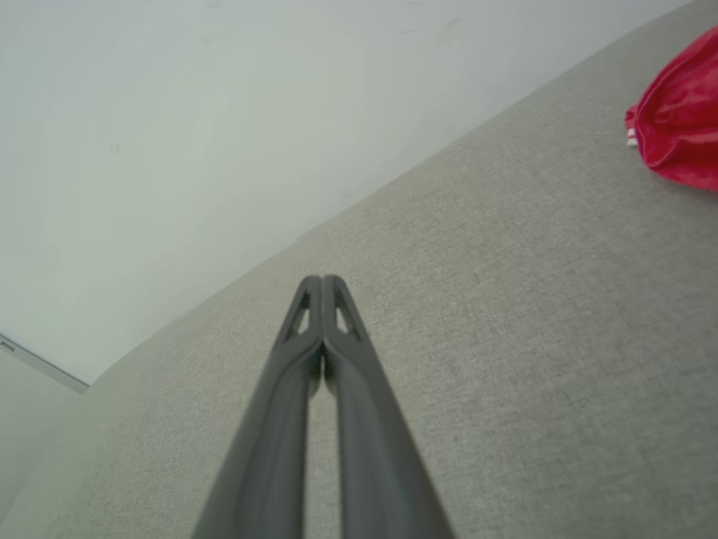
As seen in the photo, which lies farther from the camera: the spot at pixel column 616, row 349 or the spot at pixel column 558, row 52?
Answer:
The spot at pixel column 558, row 52 is the farther one.
what is distance of the spot at pixel column 267, row 65 to the camera
Roughly is fine.
Answer:
It's 53 centimetres away.
distance camera the spot at pixel column 122, row 491
Roughly is fine.
Answer:
About 31 centimetres from the camera.
Who's closer to the camera, the spot at pixel column 319, row 447 or the spot at pixel column 385, row 159?
Answer:
Pretty sure it's the spot at pixel column 319, row 447.
The spot at pixel column 580, row 502 — depth? Roughly is fine.
Answer:
15 centimetres.
